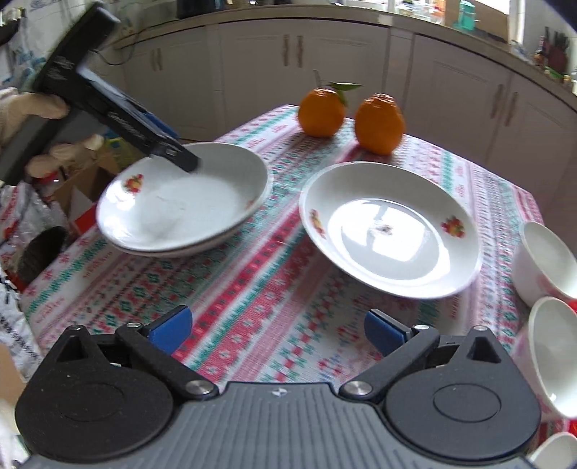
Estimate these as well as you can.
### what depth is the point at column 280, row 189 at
12.0 in

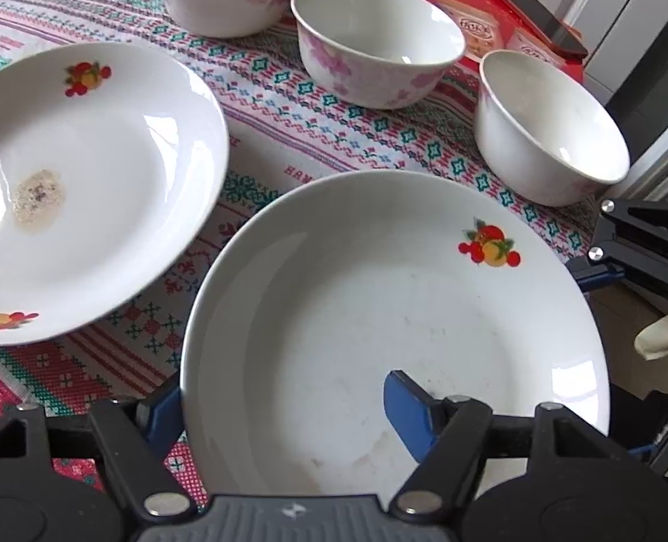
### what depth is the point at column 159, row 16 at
10.6 in

